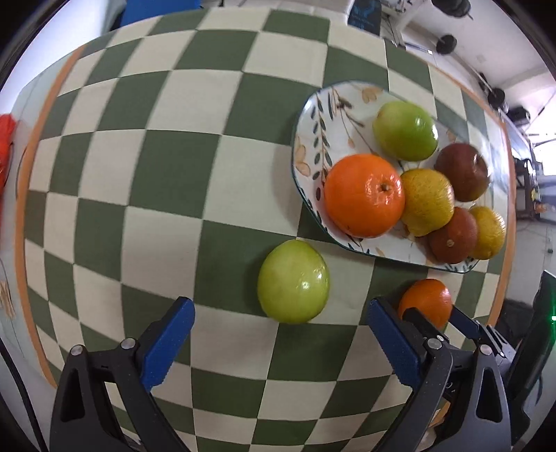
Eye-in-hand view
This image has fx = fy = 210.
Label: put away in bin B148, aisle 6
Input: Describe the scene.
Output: A table is covered with a green and white checked cloth. A plate holds several round fruits in different colours, and more fruit lies on the cloth beside it. Black gripper fingers reach in from the bottom of the view.
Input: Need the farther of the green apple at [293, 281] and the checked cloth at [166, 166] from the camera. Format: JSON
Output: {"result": "checked cloth"}
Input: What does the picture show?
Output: A robot gripper is over a checked tablecloth with a plate of fruit and some loose fruit on it.
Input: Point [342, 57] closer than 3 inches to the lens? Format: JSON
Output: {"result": false}
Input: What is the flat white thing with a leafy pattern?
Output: A plate
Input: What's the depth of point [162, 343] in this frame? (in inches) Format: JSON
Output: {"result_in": 2.9}
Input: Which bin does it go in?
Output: Bin B148
